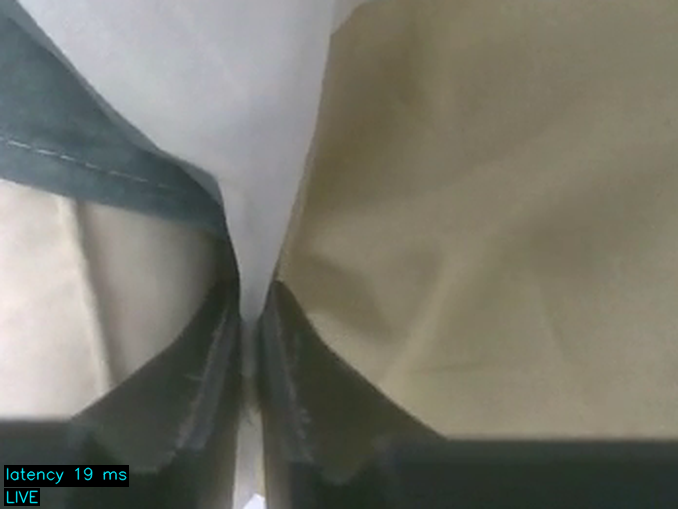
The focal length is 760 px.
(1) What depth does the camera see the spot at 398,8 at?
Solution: 14 cm or so.
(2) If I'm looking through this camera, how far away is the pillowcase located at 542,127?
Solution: About 14 cm from the camera.
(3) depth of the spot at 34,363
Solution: About 18 cm.
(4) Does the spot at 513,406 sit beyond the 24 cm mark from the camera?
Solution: No
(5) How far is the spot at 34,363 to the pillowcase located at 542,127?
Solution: ~13 cm
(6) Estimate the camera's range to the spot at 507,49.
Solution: The camera is 14 cm from the spot at 507,49.
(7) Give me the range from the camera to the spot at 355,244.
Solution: I'd say 16 cm.
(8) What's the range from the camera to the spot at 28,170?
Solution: Estimated at 15 cm.
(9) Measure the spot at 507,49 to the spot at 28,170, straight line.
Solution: It's about 10 cm.
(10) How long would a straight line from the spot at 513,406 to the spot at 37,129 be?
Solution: Roughly 11 cm in a straight line.
